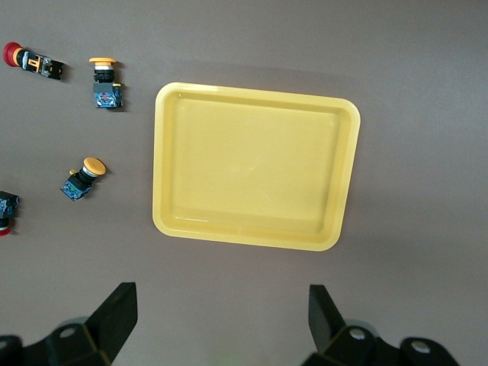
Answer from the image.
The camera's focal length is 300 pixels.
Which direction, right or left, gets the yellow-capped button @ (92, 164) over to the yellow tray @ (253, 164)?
right
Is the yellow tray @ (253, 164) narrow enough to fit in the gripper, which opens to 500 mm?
yep
